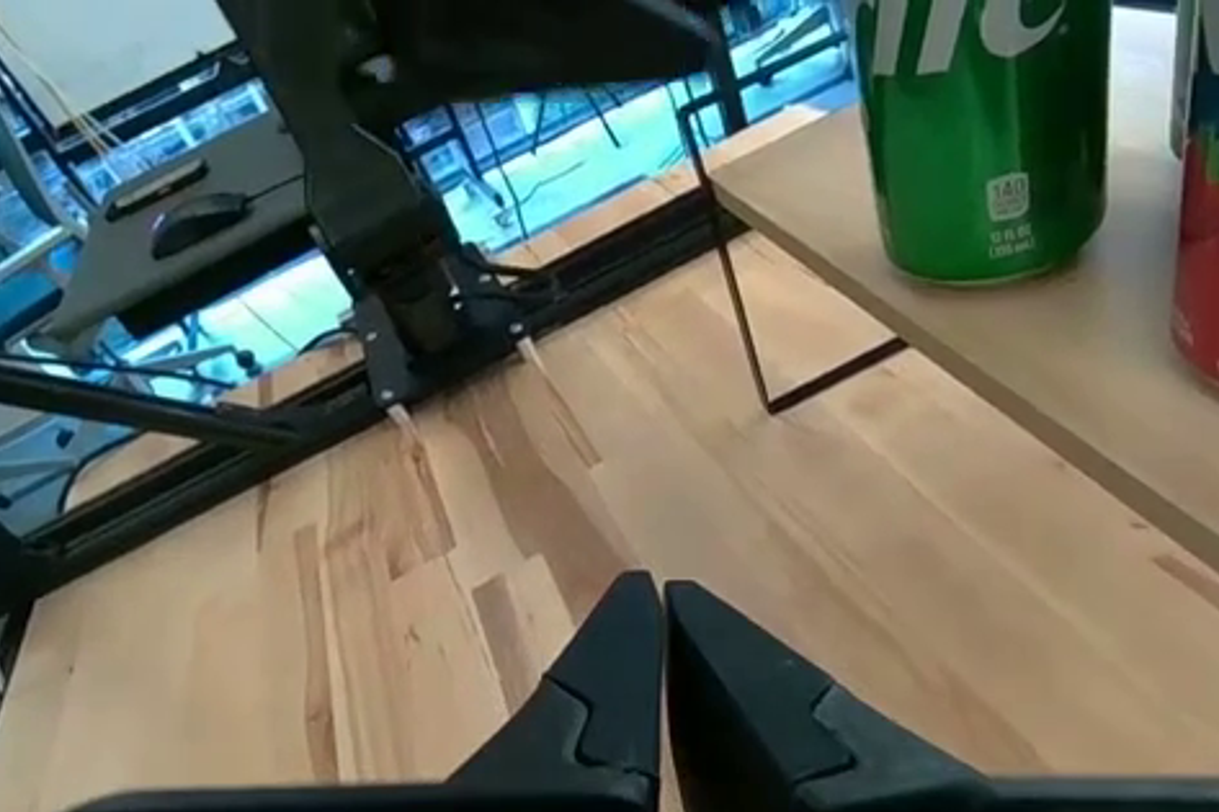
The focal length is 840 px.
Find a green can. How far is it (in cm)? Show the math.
Pixel: (980, 68)
Endpoints: (867, 141), (1104, 141)
Apparent span = 1104 - 867 = 237 px
True span ≈ 6.4 cm
Depth = focal length * true span / apparent span = 840 * 6.4 / 237 = 22.7 cm
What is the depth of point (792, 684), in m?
0.074
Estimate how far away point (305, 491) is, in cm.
59.9
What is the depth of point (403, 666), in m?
0.437
